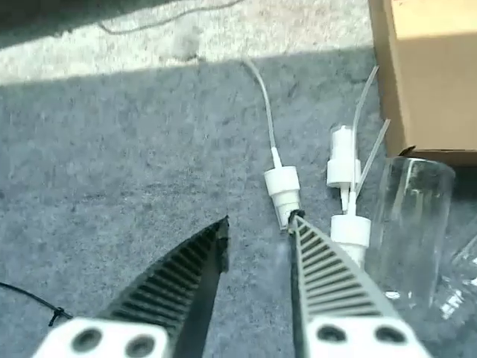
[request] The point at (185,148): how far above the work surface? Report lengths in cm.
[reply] 0.0 cm.
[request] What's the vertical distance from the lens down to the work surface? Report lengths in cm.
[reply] 23.5 cm.
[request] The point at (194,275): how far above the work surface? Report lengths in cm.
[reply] 13.1 cm.
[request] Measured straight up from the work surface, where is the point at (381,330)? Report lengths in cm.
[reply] 14.9 cm.
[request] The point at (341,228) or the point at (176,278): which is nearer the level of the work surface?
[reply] The point at (341,228).
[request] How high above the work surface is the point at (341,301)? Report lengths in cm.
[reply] 13.9 cm.
